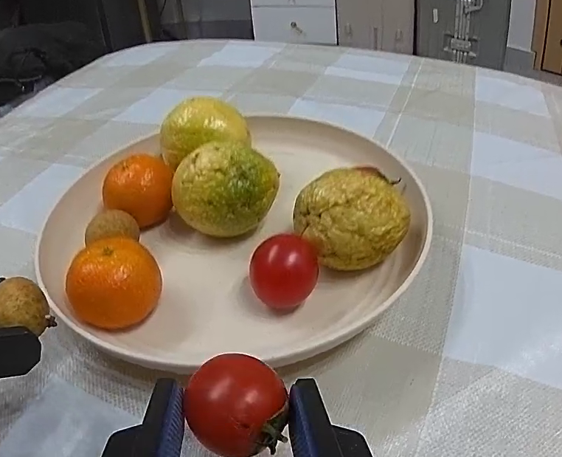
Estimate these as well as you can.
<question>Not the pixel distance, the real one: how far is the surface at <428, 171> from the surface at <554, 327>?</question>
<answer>134 millimetres</answer>
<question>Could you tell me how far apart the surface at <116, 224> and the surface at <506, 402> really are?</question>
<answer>188 millimetres</answer>
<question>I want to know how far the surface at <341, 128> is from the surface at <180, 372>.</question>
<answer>181 millimetres</answer>
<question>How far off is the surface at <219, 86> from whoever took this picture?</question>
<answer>422 millimetres</answer>
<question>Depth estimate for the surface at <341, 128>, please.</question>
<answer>273 millimetres</answer>
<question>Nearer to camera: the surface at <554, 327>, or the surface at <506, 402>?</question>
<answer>the surface at <506, 402></answer>
